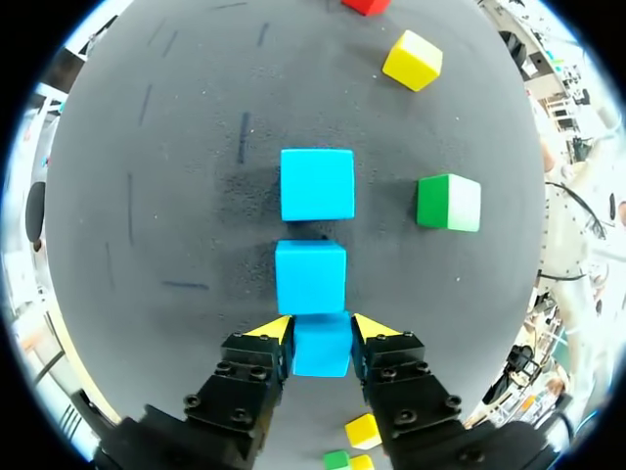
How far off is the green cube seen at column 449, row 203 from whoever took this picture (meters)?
About 0.092 m from the camera.
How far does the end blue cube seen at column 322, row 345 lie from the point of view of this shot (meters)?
I'd estimate 0.089 m.
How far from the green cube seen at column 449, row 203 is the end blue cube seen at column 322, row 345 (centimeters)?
It's about 9.6 cm.
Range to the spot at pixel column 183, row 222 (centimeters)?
I'd estimate 10.0 cm.
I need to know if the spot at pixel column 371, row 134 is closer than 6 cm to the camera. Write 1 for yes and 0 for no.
0
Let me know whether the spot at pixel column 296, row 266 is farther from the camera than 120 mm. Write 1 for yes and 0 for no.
0
